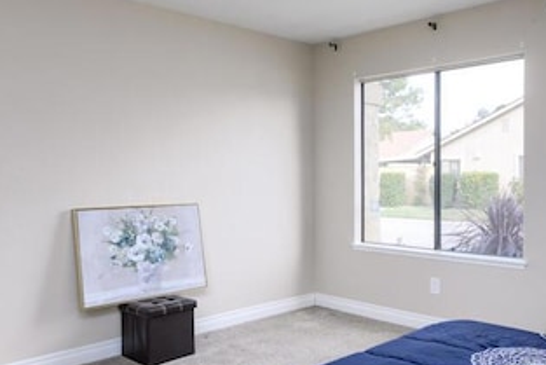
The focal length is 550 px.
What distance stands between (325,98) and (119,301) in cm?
260

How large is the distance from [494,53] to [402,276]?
6.23 ft

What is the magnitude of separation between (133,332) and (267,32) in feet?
8.87

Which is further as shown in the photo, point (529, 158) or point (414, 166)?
point (414, 166)

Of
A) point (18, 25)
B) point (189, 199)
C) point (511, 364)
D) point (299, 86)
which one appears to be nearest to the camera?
point (511, 364)

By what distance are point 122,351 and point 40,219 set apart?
1.09m

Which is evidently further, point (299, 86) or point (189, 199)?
point (299, 86)

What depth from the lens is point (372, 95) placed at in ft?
16.2

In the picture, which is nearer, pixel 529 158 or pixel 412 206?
pixel 529 158

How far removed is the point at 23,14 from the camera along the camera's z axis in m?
3.48

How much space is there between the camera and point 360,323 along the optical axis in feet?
14.9

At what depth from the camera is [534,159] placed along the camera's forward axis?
371 centimetres

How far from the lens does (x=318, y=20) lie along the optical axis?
4.41m

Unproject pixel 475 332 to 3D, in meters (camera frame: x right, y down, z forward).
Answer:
(1.00, 0.74, 2.68)

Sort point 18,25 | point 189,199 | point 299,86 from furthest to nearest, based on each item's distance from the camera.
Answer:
point 299,86
point 189,199
point 18,25

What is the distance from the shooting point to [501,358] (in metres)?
2.30

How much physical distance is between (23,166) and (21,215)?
1.00 feet

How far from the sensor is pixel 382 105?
489 centimetres

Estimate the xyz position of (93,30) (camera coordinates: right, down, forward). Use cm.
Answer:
(-122, -104, 378)

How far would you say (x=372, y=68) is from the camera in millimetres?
4764

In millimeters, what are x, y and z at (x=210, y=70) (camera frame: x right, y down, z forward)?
(-499, -903, 4449)

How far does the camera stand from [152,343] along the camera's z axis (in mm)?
3630

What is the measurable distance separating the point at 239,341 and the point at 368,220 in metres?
1.64
